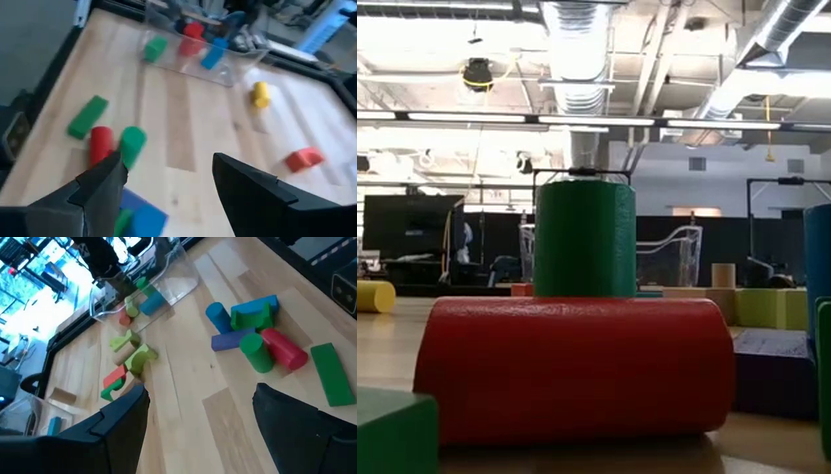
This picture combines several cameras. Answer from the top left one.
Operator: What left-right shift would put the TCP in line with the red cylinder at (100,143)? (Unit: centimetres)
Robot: 7.3 left
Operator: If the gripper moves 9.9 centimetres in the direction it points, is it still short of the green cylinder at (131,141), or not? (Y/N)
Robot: Y
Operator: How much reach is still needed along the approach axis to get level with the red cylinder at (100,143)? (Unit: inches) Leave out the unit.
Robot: 5.9
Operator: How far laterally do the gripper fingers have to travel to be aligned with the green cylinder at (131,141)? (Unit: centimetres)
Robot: 3.2 left
